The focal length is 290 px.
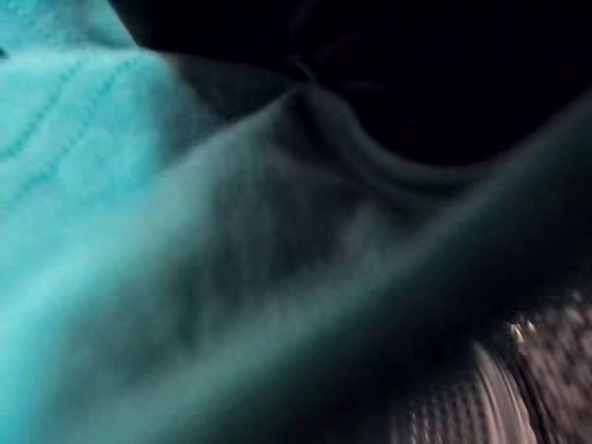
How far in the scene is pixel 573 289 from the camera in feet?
0.14

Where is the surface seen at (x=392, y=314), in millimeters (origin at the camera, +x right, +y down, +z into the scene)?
(14, 11, 44)

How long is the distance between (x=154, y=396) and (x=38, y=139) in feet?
0.21

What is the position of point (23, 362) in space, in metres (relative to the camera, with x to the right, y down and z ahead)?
(-0.049, 0.022, 0.050)

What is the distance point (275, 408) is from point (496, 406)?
36mm

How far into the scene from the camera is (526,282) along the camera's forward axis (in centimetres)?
4.4

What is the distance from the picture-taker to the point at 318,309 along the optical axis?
46 mm

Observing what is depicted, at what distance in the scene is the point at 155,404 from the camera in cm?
4.7

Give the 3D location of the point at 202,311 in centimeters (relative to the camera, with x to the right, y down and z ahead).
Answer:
(-1.9, 1.3, 5.4)

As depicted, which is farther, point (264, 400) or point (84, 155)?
point (84, 155)

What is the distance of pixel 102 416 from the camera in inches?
1.87

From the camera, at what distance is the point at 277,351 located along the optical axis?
44 mm

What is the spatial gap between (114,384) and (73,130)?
2.20 inches

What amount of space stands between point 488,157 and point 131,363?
0.266ft

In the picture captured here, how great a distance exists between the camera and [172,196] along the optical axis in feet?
0.20

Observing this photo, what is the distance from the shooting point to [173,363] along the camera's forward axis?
0.167 feet

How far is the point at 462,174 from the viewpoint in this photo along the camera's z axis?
0.181 feet

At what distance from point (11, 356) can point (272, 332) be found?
47mm

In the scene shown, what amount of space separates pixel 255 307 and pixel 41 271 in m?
0.04

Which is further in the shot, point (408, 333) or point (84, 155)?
point (84, 155)
